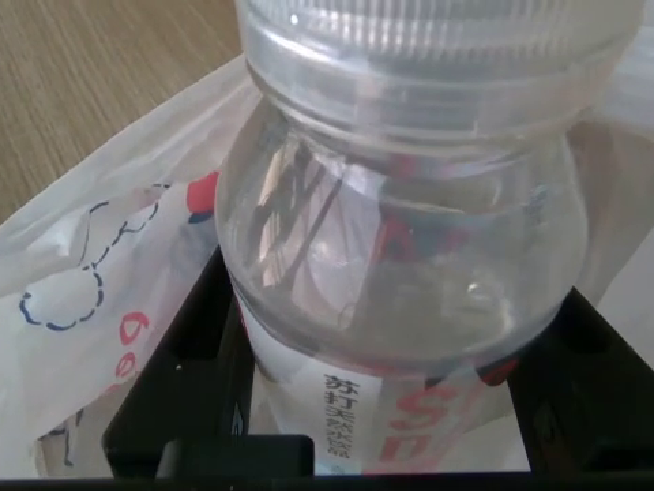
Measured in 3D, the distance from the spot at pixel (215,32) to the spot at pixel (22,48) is 3.9 inches.
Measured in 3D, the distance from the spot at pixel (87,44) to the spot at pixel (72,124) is 2.1 inches.
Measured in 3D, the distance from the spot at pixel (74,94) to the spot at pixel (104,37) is 1.6 inches.
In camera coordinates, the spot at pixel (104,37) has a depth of 9.2 inches.
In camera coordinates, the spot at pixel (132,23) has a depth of 9.4 inches.
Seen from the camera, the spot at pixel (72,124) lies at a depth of 8.2 inches.
